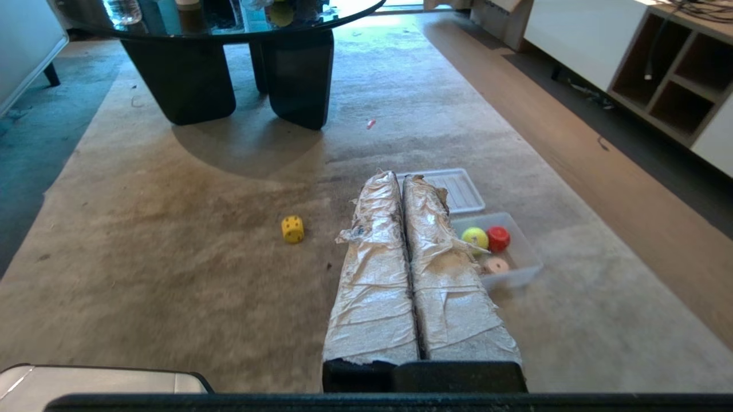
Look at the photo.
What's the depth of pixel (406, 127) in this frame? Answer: ~1366 millimetres
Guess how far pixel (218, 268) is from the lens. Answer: ~888 millimetres
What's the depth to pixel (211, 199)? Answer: ~1059 millimetres
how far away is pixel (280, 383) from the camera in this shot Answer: ~702 millimetres
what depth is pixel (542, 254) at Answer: ~950 millimetres
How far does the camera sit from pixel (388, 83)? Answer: ~1621 millimetres
